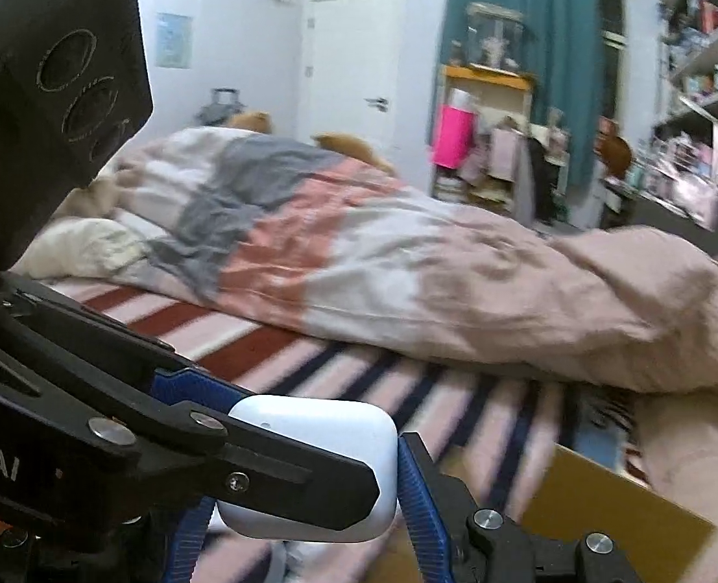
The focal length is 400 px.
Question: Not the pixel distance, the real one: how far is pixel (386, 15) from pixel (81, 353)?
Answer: 3436 mm

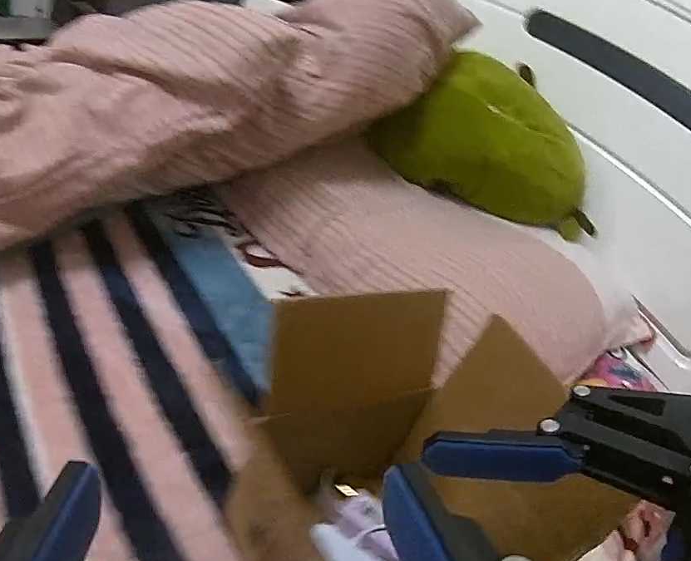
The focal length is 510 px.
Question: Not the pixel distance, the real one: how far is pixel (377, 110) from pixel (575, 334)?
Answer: 356 mm

